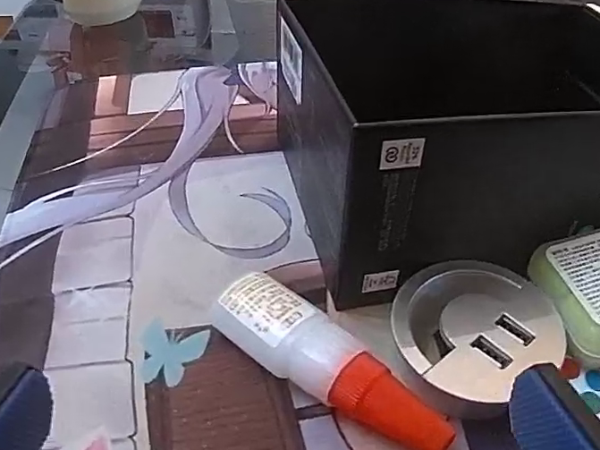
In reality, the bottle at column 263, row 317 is 0.021 m wide.
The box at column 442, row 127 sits 0.151 m from the camera.
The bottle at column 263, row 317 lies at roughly 0.164 m from the camera.
